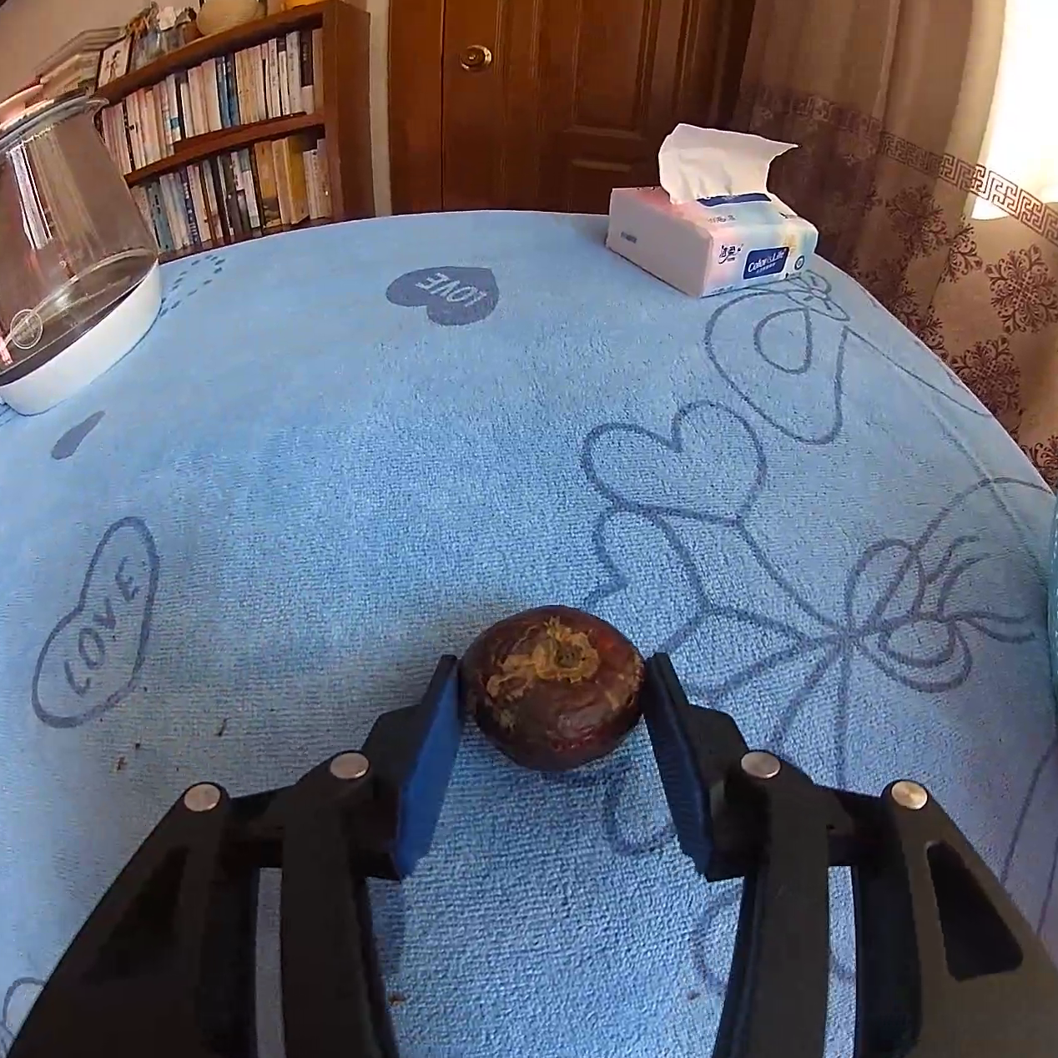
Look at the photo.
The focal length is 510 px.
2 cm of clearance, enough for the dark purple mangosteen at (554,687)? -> no
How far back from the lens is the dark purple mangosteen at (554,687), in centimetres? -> About 10.3 cm.
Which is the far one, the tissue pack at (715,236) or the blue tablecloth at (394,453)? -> The more distant is the tissue pack.
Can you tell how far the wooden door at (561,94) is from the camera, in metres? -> Roughly 0.856 m from the viewpoint.
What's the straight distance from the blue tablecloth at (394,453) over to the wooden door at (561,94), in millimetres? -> I'd say 1201 mm.
